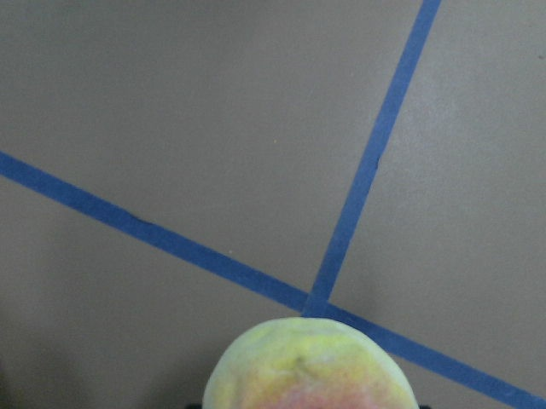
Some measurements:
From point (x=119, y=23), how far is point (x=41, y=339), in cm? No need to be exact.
16
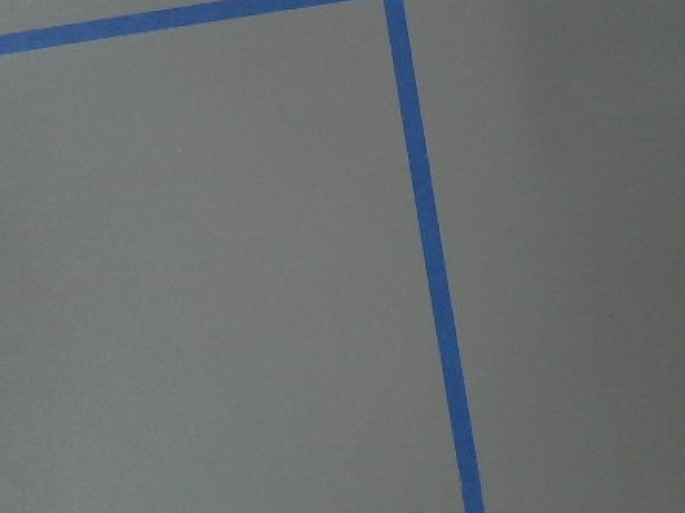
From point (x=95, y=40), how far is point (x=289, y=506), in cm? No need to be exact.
26
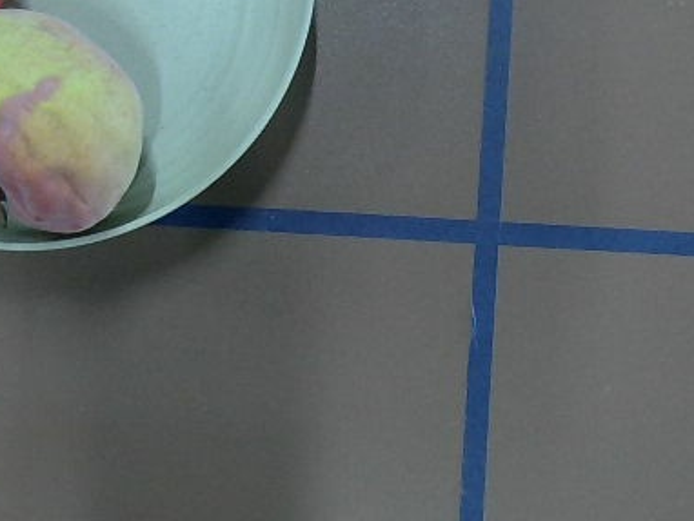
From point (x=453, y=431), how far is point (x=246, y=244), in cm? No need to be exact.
12
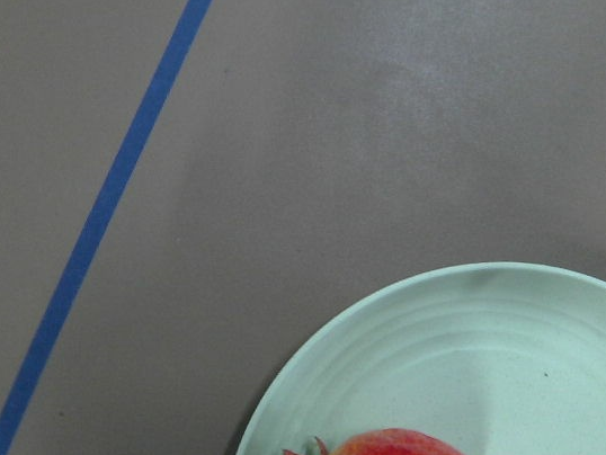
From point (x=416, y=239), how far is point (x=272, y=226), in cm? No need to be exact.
7
